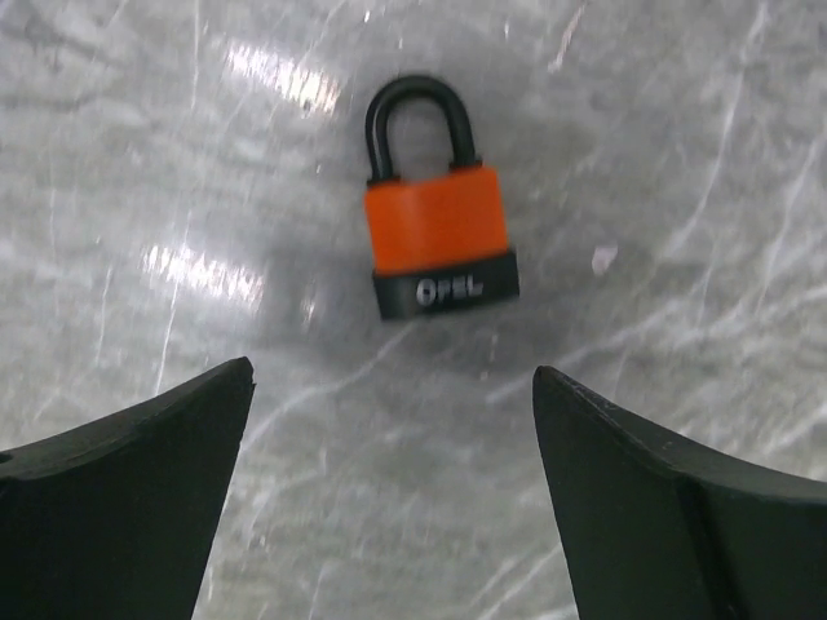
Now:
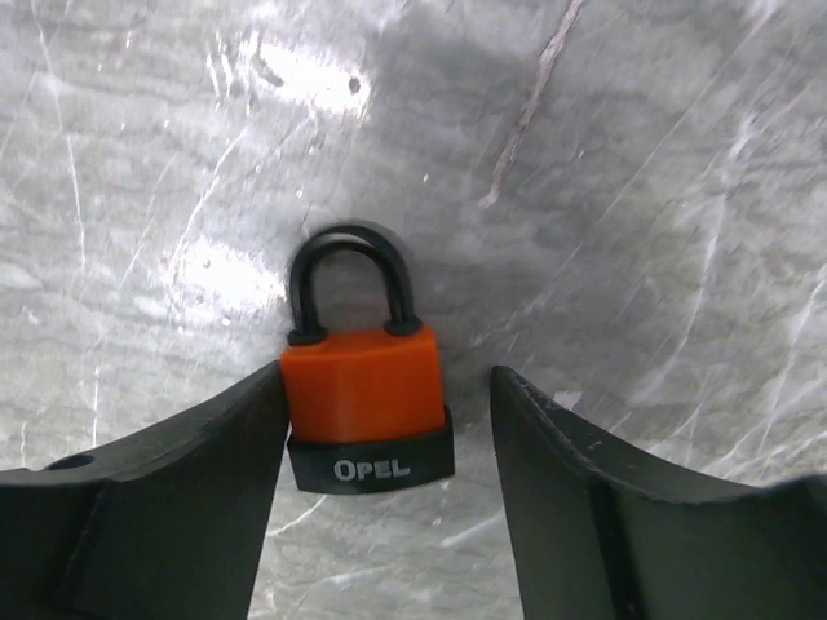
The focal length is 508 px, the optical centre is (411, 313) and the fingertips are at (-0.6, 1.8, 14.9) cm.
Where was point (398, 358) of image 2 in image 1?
[467, 186]
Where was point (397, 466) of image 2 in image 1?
[472, 283]
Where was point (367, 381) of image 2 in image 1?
[442, 209]
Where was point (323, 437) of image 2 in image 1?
[405, 264]
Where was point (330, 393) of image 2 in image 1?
[409, 222]
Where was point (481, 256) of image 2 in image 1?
[544, 116]
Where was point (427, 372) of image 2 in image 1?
[492, 201]
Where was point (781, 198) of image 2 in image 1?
[785, 78]
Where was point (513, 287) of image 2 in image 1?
[568, 147]
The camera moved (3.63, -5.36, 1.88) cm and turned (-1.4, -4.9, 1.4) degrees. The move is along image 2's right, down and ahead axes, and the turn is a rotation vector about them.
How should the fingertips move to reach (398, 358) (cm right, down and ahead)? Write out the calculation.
In image 1: (467, 186)
Lens distortion: small
With the camera's turn undone = (467, 186) rotated by (1.4, 4.9, -1.4) degrees = (509, 169)
Shift in y = 169 - 358 = -189 px
Pixels from centre = 169 - 313 = -144 px
Depth = (focal length × move down - pixels from centre × move ahead) / shift = (508 × (-5.36) - (-144) × 1.88) / (-189) = (-2722.88 - (-270.72)) / (-189) = -2452.16 / (-189) = 13.0 cm
Right of the camera = (x - centre x) × depth / focal length = (398 - 411) × 13.0 / 508 = -0.3 cm
Down from the camera = (y - centre y) × depth / focal length = (358 - 313) × 13.0 / 508 = 1.2 cm
From the fingertips = (right, down, depth) - fingertips = (-0.3, 1.2, 13.0) - (-0.6, 1.8, 14.9) = (0.3, -0.6, -1.9) cm
Between the fingers? no
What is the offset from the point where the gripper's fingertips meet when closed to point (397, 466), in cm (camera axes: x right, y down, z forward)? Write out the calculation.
In image 1: (472, 283)
Lens distortion: small
With the camera's turn undone = (472, 283) rotated by (1.4, 4.9, -1.4) degrees = (516, 268)
Shift in y = 268 - 466 = -198 px
Pixels from centre = 268 - 313 = -45 px
Depth = (focal length × move down - pixels from centre × move ahead) / shift = (508 × (-5.36) - (-45) × 1.88) / (-198) = (-2722.88 - (-84.6)) / (-198) = -2638.28 / (-198) = 13.3 cm
Right of the camera = (x - centre x) × depth / focal length = (397 - 411) × 13.3 / 508 = -0.4 cm
Down from the camera = (y - centre y) × depth / focal length = (466 - 313) × 13.3 / 508 = 4.0 cm
From the fingertips = (right, down, depth) - fingertips = (-0.4, 4.0, 13.3) - (-0.6, 1.8, 14.9) = (0.2, 2.2, -1.6) cm
Between the fingers? maybe
